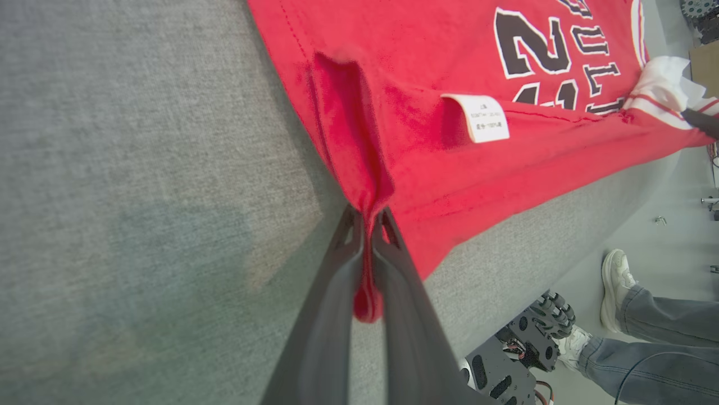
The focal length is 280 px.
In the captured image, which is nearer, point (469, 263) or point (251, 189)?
point (251, 189)

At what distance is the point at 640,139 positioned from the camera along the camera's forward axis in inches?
8.85

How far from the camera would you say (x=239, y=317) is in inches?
3.84

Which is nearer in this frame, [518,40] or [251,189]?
[251,189]

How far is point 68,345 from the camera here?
73 mm

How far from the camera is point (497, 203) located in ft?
0.53

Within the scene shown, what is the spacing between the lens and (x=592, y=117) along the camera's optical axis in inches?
8.29

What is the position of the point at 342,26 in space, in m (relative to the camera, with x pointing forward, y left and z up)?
(0.115, 0.007, 0.071)

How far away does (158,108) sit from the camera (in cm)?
8.4

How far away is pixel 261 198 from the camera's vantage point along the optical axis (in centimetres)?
10.0

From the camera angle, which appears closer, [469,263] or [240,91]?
[240,91]

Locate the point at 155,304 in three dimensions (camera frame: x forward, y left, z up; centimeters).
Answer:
(8.5, 6.4, -3.5)

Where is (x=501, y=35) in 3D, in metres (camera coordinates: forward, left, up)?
(0.168, -0.089, 0.099)

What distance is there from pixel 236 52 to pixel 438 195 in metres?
0.10

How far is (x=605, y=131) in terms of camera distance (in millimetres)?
206

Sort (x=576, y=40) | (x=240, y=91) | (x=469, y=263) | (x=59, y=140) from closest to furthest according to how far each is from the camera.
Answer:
(x=59, y=140), (x=240, y=91), (x=469, y=263), (x=576, y=40)

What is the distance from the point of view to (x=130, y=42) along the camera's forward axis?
0.08 m

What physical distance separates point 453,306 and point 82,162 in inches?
6.81

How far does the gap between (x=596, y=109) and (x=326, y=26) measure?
0.774 feet

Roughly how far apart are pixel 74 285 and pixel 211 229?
3.9 cm

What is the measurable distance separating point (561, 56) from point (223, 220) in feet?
0.82

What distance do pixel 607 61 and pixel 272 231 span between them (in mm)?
308

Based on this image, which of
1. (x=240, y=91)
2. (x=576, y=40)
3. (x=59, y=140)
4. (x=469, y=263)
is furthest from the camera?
(x=576, y=40)
